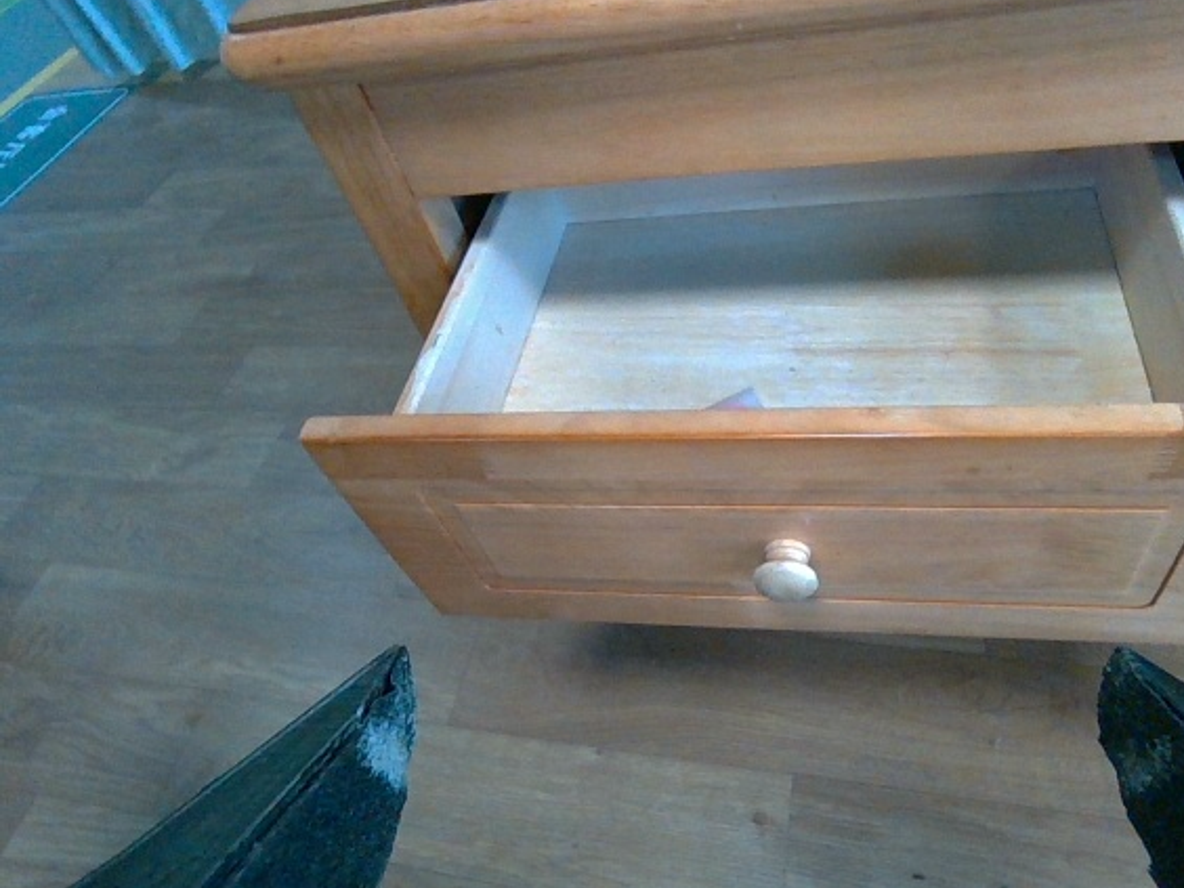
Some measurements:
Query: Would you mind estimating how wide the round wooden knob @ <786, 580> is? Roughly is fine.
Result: 0.02 m.
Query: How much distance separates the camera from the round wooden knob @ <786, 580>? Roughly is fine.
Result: 0.32 m.
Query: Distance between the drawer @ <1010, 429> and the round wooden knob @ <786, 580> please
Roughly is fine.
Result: 0.10 m.
